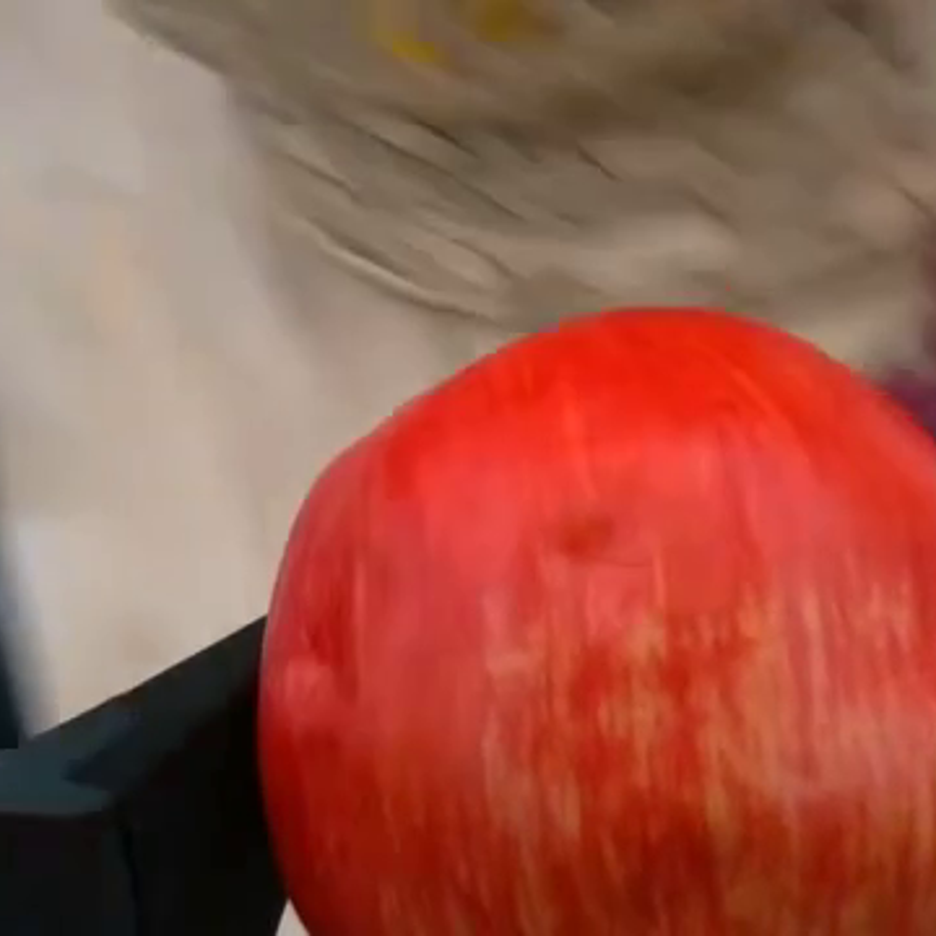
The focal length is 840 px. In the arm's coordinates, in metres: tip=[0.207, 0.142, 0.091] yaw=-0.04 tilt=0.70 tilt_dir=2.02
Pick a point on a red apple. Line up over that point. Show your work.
Red apple: at (664, 625)
Spot straight below the gripper: (632, 615)
Gap right in the picture ≈ 0.016 m
Gap up in the picture ≈ -0.004 m
Picture right, in the arm's axes = (cos(yaw), sin(yaw)) = (cos(-0.04), sin(-0.04)) = (0.999, -0.040)
Picture up, in the arm's axes = (-sin(yaw), cos(yaw)) = (0.040, 0.999)
Move = gap right * picture right + gap up * picture up = 0.016 * (0.999, -0.040) + (-0.004) * (0.040, 0.999) = (0.016, -0.005) m
Goal = tip + move = (0.207, 0.142) + (0.016, -0.005) = (0.223, 0.137) m
Length of the move = sqrt(0.016^2 + (-0.005)^2) = 0.017 m
Lined up already (within 0.02 m)? 0.017 < 0.02, so yes
